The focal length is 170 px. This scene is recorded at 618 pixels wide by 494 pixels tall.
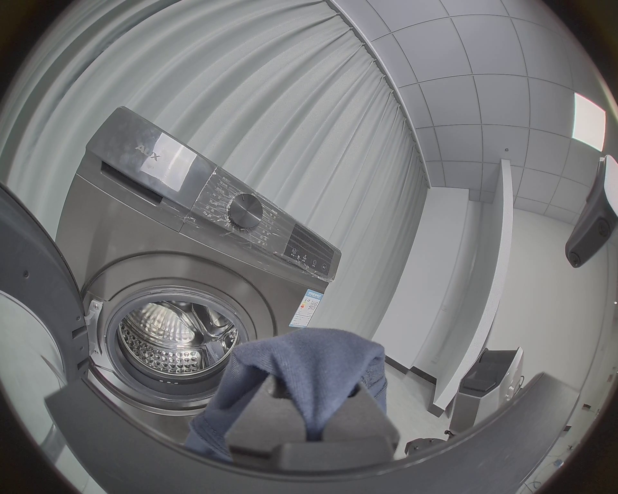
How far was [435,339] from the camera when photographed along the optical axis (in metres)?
1.804

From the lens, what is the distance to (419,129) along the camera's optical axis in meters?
1.723

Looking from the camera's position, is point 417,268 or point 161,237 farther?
point 417,268

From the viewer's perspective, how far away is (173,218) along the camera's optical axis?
21.0 centimetres

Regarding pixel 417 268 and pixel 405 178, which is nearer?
pixel 405 178

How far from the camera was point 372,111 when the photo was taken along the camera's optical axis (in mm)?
1225

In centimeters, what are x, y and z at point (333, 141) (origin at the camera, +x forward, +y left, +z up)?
(101.6, -17.1, 70.7)

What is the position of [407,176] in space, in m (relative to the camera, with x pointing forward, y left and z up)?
(1.834, -1.240, 0.877)

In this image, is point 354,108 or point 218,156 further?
point 354,108

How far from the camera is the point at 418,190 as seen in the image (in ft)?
7.291

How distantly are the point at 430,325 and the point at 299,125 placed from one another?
2.618 m

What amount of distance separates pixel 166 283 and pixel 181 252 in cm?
6.6

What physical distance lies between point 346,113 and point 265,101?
664 mm

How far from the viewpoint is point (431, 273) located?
6.689 ft

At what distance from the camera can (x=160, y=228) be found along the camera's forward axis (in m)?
0.202

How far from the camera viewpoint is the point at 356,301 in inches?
60.66

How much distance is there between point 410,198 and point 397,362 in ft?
7.408
